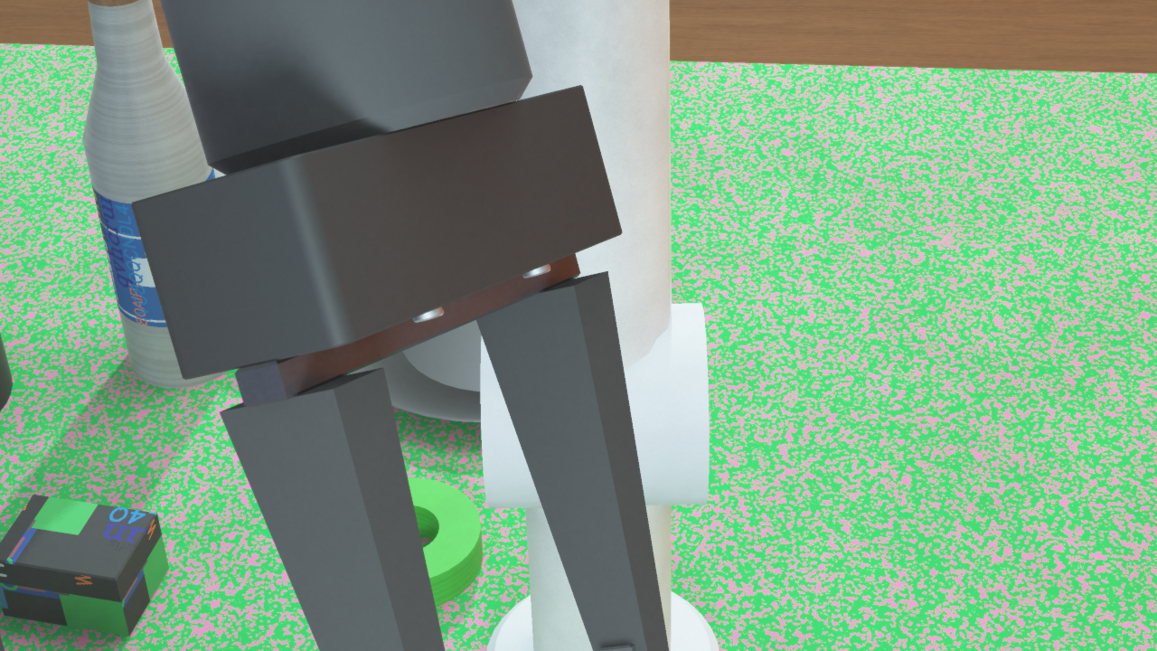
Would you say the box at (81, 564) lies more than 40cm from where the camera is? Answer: yes
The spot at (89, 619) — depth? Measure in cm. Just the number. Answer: 85.5
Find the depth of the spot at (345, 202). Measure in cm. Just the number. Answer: 28.0
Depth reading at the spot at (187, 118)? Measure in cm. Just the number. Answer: 92.5
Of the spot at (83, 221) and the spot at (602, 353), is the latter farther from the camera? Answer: no
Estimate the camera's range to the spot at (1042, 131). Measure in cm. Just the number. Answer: 117.8
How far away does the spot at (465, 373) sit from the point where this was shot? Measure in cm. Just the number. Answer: 99.5
